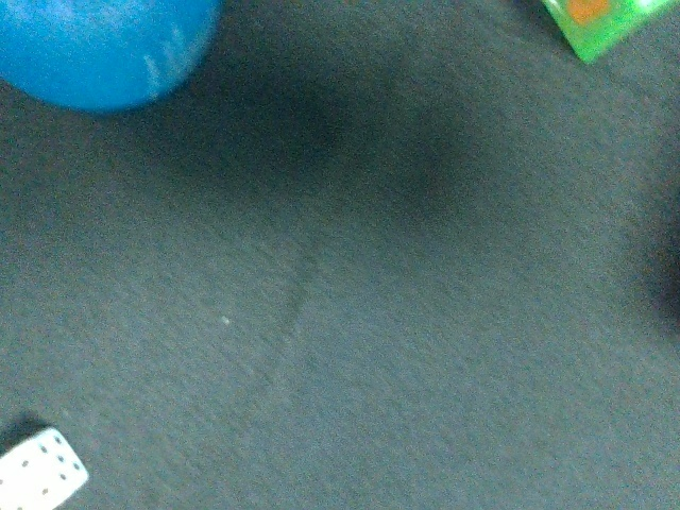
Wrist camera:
The z-distance from the camera to the spot at pixel x=513, y=244 is 0.178 m.
The distance from the camera to the spot at pixel x=217, y=108 comes out to 0.180 m.
The depth of the spot at pixel x=89, y=166 is 0.181 m.
The spot at pixel x=477, y=37 appears at a camera distance of 0.179 m.
Looking through the camera, the spot at pixel x=543, y=37 is about 0.178 m away.
The camera sees the spot at pixel x=375, y=89 at a depth of 0.179 m.
Seen from the camera, the spot at pixel x=594, y=98 lies at a depth of 0.178 m.
